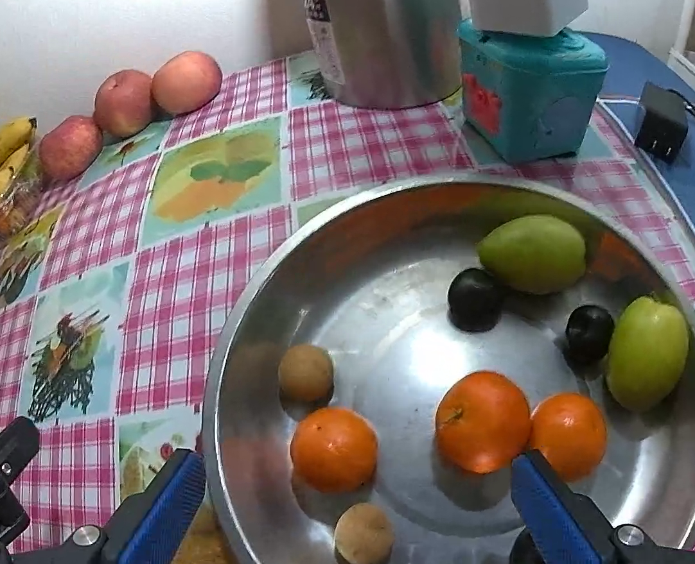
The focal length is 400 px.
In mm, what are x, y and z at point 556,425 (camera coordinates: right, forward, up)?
(83, 132, -54)

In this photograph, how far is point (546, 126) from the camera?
0.716 ft

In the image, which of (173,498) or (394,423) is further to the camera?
(394,423)

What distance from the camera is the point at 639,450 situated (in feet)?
0.456

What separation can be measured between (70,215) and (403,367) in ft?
1.184

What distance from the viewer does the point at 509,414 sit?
0.133 m

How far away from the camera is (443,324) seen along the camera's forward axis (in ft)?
0.648

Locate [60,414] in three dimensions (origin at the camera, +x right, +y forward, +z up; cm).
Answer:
(-20.5, 21.3, -8.4)

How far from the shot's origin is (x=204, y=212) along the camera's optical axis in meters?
0.278

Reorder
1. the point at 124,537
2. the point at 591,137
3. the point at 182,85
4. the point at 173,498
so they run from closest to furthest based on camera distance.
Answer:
the point at 124,537 < the point at 173,498 < the point at 591,137 < the point at 182,85

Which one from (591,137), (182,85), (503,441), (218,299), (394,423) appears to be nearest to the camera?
(503,441)

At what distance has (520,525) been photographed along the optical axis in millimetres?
138

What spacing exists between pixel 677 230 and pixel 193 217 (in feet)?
1.147

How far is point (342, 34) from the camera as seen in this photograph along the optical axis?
261 mm

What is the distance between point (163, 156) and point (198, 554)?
332mm

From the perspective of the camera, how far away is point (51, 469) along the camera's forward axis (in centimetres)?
19.2

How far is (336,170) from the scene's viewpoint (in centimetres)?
27.3

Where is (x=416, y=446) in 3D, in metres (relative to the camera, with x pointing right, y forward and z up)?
(0.032, 0.167, -0.075)

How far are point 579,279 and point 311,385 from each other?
152mm

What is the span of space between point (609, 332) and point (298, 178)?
0.723 ft

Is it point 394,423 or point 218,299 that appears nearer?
point 394,423

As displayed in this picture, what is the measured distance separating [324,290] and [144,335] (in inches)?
4.92

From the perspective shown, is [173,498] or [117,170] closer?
[173,498]
